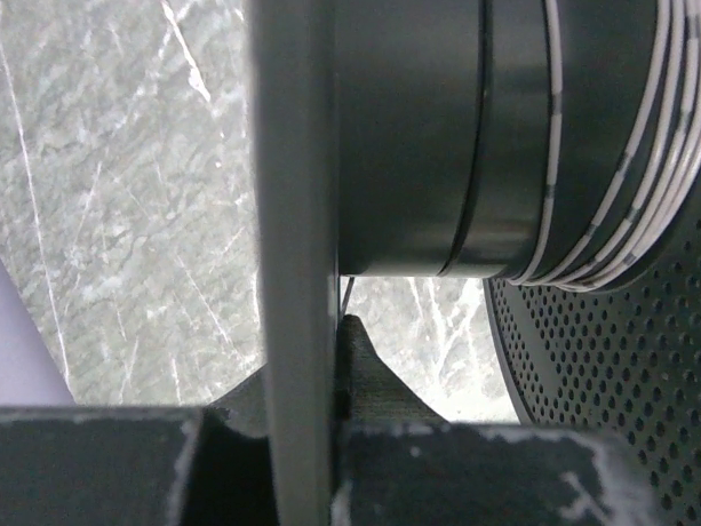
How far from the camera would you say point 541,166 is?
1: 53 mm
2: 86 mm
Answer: 2
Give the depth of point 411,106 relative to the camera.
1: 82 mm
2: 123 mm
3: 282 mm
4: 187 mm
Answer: 1
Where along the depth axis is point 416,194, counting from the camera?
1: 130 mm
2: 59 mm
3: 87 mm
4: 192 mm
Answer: 3
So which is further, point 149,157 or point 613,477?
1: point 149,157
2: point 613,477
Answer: 1
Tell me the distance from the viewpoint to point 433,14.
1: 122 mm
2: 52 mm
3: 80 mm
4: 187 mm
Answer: 3
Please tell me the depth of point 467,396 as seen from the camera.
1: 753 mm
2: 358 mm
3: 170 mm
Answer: 2
